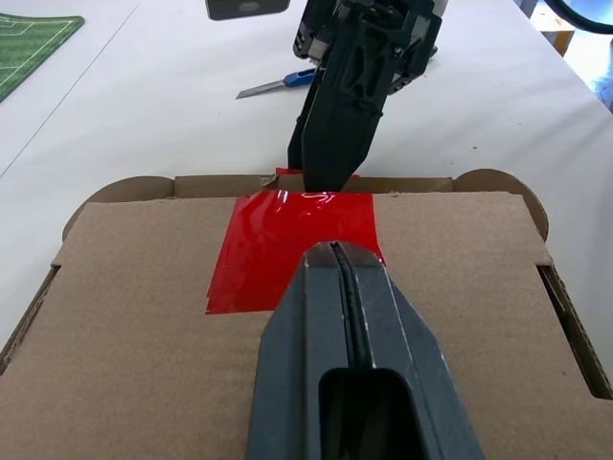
### I want to know how far the red tape at (292,243) is from the camera. Answer in m. Number only.
0.114

### Q: distance between the red tape at (292,243) and pixel (140,412) (m)? Number only.
0.058

### Which is nearer to us in this shot, pixel (127,323) or pixel (50,158)?
pixel (127,323)

### What's the length of the vector from pixel (50,158) to pixel (87,428) (m)? Number only.
0.283

### Nearer to camera: pixel (87,428), or pixel (22,109)?
pixel (87,428)

### Distance of pixel (440,254) from camera < 0.08 meters? (yes/no)
No

